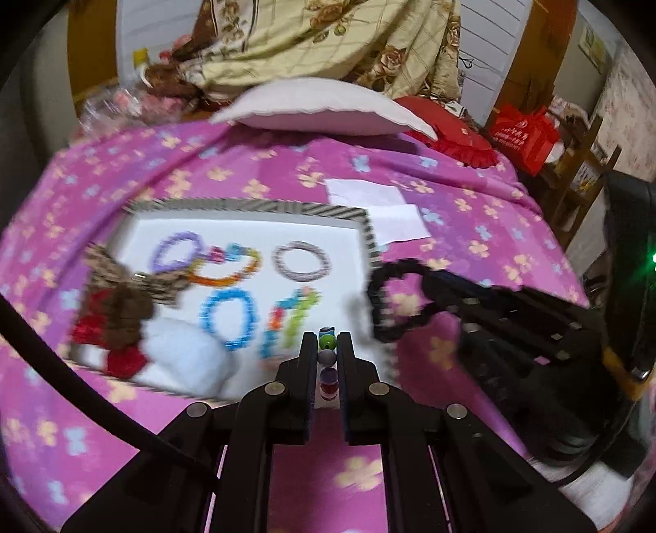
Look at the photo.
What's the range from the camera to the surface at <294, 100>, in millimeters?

Somewhere near 360 mm.

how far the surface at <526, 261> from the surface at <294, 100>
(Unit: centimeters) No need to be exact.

The distance is about 53 cm.

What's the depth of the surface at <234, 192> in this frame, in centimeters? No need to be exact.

Around 34 cm.

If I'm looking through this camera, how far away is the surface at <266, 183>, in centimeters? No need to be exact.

36 cm.

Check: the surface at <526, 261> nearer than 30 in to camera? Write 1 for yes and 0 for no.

1

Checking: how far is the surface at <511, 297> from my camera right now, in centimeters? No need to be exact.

About 13 cm.

